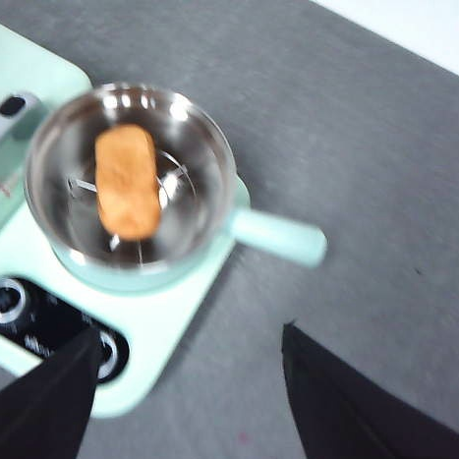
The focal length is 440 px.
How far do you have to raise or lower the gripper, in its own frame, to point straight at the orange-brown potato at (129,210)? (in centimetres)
Down: 3.1 centimetres.
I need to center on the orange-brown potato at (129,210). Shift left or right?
Left.
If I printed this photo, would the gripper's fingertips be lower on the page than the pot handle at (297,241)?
Yes.
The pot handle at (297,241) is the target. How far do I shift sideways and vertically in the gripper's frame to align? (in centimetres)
Right: 8.3 centimetres; down: 5.9 centimetres.
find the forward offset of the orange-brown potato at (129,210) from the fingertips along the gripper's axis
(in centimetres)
21.1 centimetres.
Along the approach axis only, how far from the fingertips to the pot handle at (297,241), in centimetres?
21.9 centimetres.
